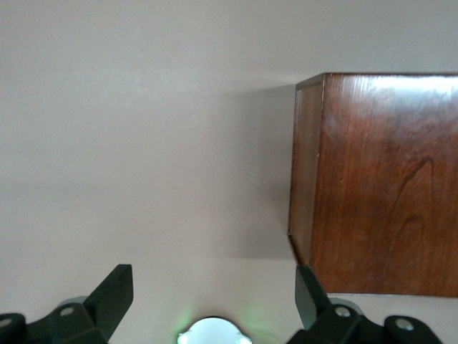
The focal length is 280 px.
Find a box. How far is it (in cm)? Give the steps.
Location: (386, 179)
Edge pixels: (372, 74), (372, 292)
Size in the image = 292 - 74 = 218 px
Actual size ≈ 33.6 cm
Depth = focal length · actual size / size in the image = 280 · 33.6 / 218 = 43.2 cm
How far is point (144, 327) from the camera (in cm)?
73.8
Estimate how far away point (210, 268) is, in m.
0.69
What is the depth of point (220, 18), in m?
0.56
